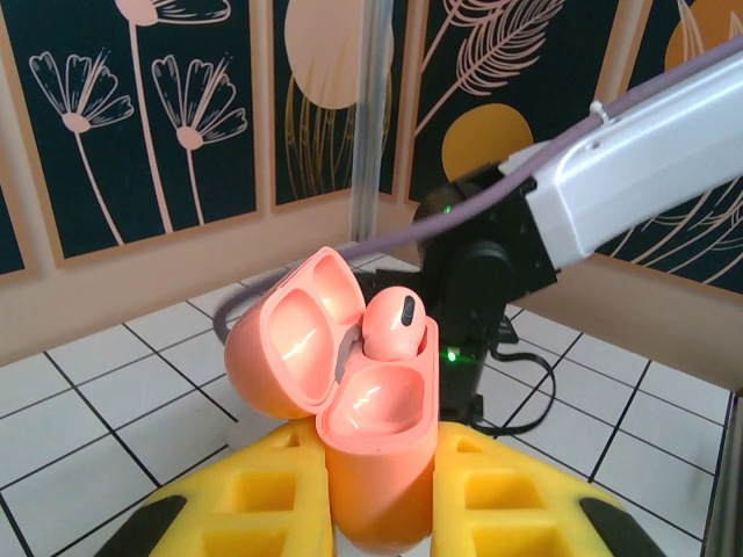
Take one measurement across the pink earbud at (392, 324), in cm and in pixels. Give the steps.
Physical size ~ 1.5 cm
Opposite edges: (362, 324), (424, 324)
Apparent size = 424 - 362 = 62 px
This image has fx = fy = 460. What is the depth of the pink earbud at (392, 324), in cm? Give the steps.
Depth = focal length * physical size / apparent size = 460 * 1.5 / 62 = 11.1 cm
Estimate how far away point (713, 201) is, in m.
0.625
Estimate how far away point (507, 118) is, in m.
0.771
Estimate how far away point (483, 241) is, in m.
0.236
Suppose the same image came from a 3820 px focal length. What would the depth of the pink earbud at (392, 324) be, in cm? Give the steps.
Depth = focal length * physical size / apparent size = 3820 * 1.5 / 62 = 92.4 cm
